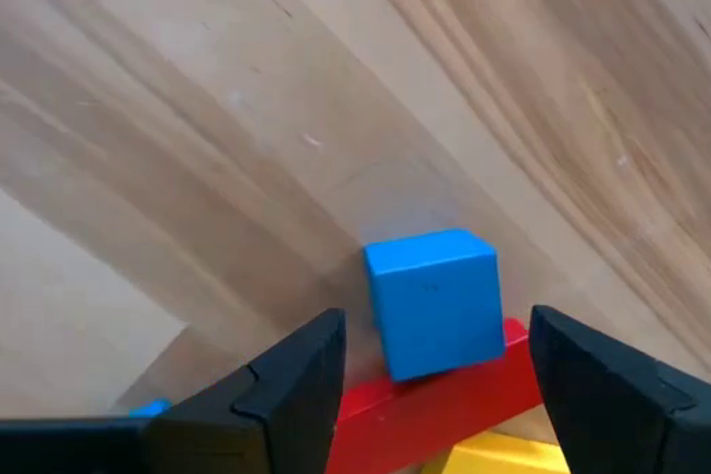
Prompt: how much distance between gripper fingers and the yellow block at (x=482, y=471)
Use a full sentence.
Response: Right now, the yellow block at (x=482, y=471) is 6.4 centimetres from the gripper tips.

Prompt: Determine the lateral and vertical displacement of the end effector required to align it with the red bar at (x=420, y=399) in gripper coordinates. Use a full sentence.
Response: Aligning the claw with the red bar at (x=420, y=399) in the gripper's frame takes 0.5 centimetres to the left and 3.1 centimetres down.

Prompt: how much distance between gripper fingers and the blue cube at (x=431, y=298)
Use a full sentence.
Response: Right now, the blue cube at (x=431, y=298) is 0.7 centimetres from the gripper tips.

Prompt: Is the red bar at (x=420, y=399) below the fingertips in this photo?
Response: Yes.

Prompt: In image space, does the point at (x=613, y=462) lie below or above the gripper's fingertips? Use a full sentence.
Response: The point at (x=613, y=462) appears below the gripper's fingertips in the frame.

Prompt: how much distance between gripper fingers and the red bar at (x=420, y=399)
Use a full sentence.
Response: Right now, the red bar at (x=420, y=399) is 3.2 centimetres from the gripper tips.

